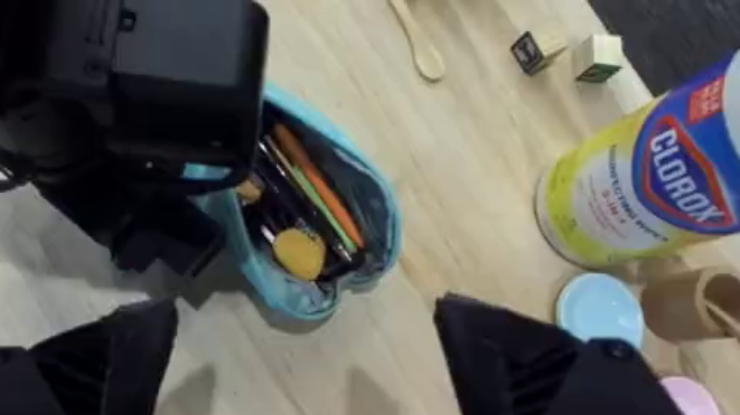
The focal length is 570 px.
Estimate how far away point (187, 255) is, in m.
0.328
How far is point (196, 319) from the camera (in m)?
0.430
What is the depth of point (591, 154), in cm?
43.3
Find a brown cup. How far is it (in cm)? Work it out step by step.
Pixel: (680, 320)
Edges: (693, 270), (704, 338)
Apparent size = √((704 - 693)² + (338 - 270)²) = 69 px
True size ≈ 5.5 cm
Depth = focal length × true size / apparent size = 570 × 5.5 / 69 = 45.4 cm
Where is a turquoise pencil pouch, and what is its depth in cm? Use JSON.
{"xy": [303, 300], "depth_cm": 39.2}
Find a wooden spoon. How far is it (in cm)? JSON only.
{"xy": [428, 61], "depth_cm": 50.3}
